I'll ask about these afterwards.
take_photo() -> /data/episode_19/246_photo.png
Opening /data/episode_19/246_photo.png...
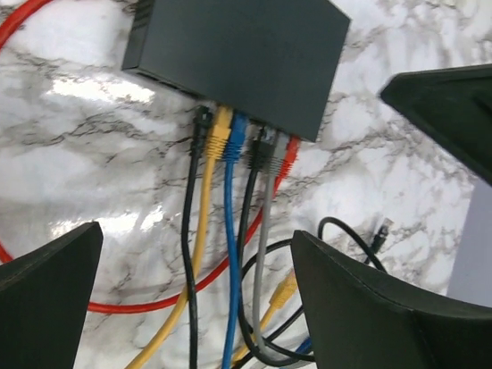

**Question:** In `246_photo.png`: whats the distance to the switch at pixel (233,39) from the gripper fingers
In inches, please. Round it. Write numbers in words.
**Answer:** Five inches.

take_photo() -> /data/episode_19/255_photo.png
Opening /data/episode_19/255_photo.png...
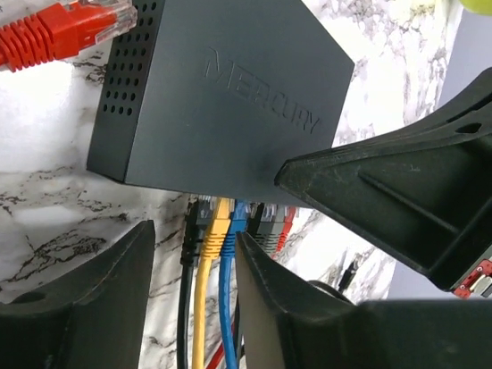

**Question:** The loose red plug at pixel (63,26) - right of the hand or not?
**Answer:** No.

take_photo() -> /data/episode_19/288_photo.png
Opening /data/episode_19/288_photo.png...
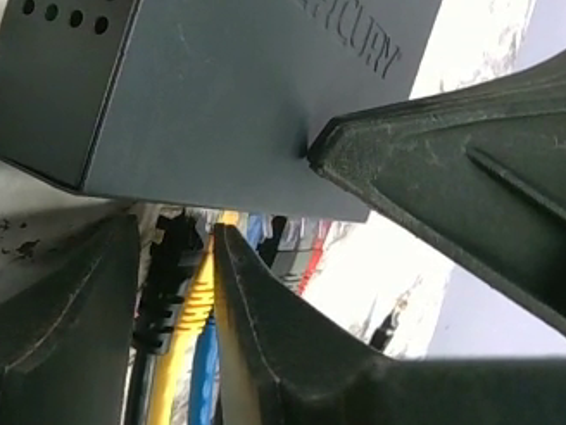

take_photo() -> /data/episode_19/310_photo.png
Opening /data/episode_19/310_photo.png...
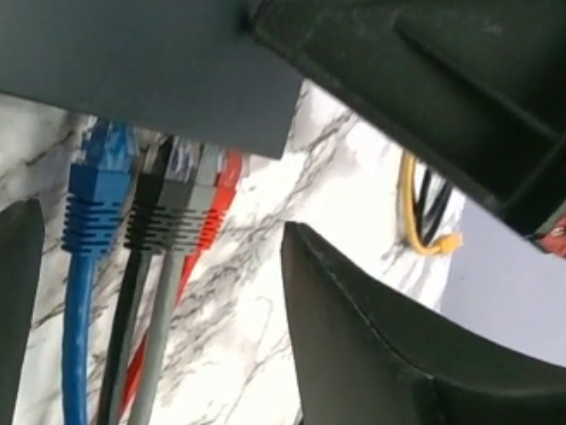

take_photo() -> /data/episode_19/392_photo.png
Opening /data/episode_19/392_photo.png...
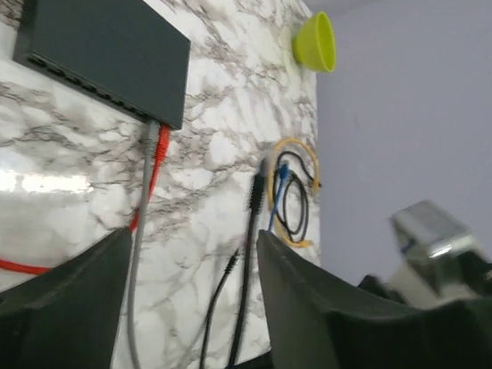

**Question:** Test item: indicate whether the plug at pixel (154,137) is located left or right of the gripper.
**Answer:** Left.

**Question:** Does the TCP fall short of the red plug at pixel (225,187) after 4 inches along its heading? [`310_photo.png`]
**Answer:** No.

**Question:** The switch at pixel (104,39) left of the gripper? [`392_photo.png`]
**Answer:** Yes.

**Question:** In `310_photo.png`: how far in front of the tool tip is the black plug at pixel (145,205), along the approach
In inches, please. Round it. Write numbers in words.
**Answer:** One inch.

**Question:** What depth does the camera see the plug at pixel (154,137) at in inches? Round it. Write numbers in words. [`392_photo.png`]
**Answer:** Thirteen inches.

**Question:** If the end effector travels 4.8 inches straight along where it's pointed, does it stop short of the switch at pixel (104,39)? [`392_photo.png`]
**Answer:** Yes.

